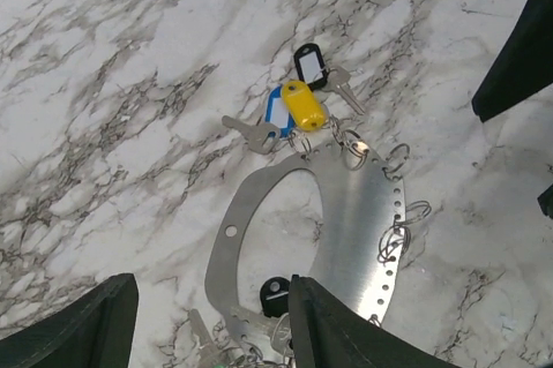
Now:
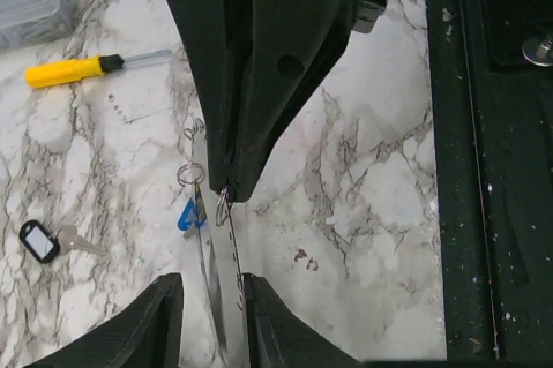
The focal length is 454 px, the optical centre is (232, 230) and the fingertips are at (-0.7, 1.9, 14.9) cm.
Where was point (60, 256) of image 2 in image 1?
[320, 91]
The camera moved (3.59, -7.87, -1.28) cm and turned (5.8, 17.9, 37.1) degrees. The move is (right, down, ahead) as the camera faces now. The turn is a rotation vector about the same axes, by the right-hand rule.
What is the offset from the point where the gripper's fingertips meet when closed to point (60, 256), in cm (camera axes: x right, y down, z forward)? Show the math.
Same point in image 1: (320, 91)
Lens distortion: small
Corrected for the turn = (320, 91) rotated by (-5.8, -17.9, -37.1) degrees = (100, 155)
Shift in y = 155 - 256 = -101 px
Pixels from centre = 155 - 230 = -75 px
Depth = (focal length * move down - pixels from centre * move ahead) / shift = (454 * (-7.87) - (-75) * (-1.28)) / (-101) = (-3572.98 - 96) / (-101) = -3668.98 / (-101) = 36.3 cm
Right of the camera = (x - centre x) * depth / focal length = (60 - 232) * 36.3 / 454 = -13.8 cm
Down from the camera = (y - centre y) * depth / focal length = (256 - 230) * 36.3 / 454 = 2.1 cm
From the fingertips = (right, down, depth) - fingertips = (-13.8, 2.1, 36.3) - (-0.7, 1.9, 14.9) = (-13.1, 0.2, 21.4) cm
Between the fingers? no
